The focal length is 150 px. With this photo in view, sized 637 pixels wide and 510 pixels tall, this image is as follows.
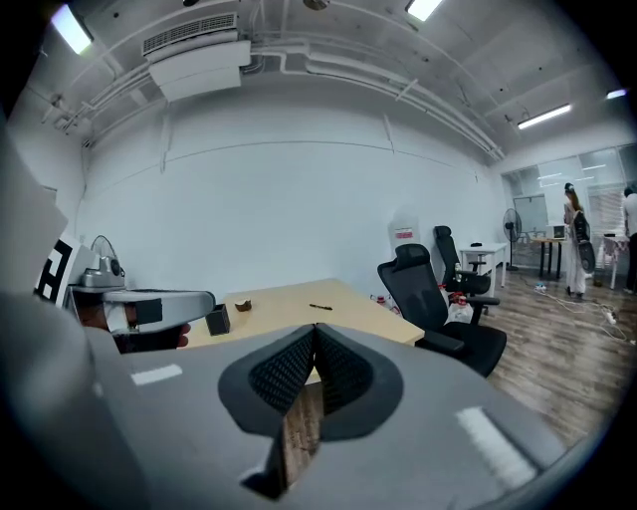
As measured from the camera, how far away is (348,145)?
62.71 inches

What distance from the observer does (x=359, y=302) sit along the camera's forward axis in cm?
84.6

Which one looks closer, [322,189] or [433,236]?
[322,189]

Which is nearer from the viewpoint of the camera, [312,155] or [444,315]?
[444,315]

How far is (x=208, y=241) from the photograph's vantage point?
126.5 centimetres

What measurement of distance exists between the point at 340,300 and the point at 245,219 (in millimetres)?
1113

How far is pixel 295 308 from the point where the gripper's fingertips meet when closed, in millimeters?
828

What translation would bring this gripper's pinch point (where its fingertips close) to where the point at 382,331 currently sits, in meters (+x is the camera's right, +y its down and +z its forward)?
(0.278, 0.269, 0.428)

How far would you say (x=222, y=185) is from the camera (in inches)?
50.68

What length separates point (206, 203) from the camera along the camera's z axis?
125.4 cm

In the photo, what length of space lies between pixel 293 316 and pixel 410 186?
2.18m

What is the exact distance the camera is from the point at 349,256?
62.72 inches

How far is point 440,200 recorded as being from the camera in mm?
1970

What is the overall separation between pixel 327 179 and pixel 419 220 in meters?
1.40

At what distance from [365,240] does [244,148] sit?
165.6 centimetres

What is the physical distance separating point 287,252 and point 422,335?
1.23 metres

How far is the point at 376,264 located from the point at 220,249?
166.6cm

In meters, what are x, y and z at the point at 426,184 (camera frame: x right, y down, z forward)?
(1.707, -1.016, 1.893)

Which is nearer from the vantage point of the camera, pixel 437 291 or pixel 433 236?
pixel 437 291

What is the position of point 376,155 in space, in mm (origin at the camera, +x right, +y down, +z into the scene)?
(797, -1232, 1683)

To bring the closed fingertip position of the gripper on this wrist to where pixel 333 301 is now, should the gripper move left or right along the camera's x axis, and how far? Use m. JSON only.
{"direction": "right", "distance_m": 0.125}

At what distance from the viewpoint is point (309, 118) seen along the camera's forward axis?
4.861 ft

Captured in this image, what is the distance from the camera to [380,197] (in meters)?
1.68

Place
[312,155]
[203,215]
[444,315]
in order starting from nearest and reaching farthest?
[444,315] → [203,215] → [312,155]

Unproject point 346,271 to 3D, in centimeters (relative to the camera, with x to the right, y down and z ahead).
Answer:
(34.0, 21.9, 158.5)

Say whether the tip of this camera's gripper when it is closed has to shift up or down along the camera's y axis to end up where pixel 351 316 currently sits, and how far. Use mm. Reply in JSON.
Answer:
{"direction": "down", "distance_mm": 269}

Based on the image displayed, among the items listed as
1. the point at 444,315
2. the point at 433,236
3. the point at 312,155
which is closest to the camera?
the point at 444,315
